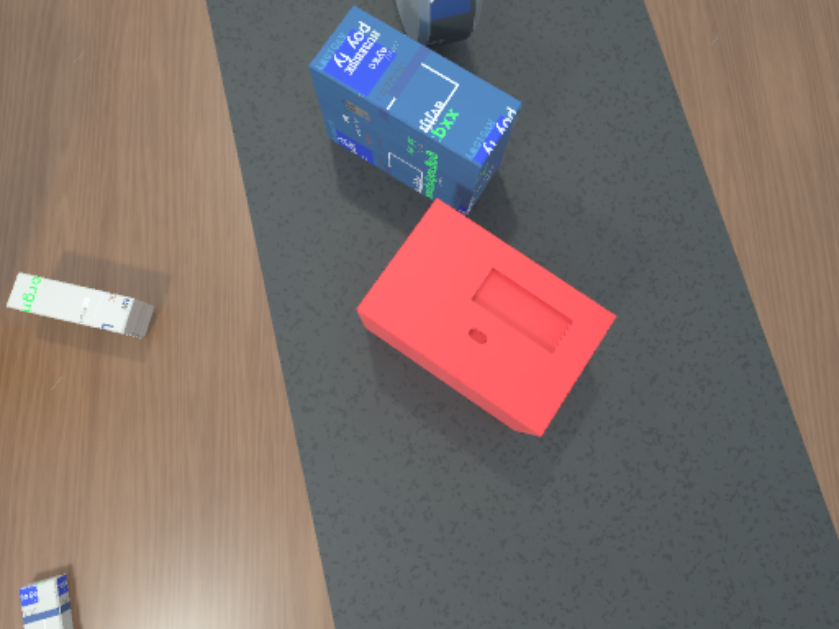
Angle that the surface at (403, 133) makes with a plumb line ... 1 degree
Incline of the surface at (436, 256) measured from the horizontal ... 0 degrees
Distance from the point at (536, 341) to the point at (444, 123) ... 11.0 cm
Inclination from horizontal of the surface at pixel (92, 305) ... 0 degrees
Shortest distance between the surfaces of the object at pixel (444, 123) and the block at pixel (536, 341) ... 1.9 cm
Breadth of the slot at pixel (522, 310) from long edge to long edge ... 1.9 cm
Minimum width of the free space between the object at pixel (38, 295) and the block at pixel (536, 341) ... 11.9 cm
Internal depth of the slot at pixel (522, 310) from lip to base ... 0.4 cm
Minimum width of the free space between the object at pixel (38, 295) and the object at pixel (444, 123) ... 14.0 cm
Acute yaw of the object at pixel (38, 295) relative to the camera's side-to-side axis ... 13 degrees
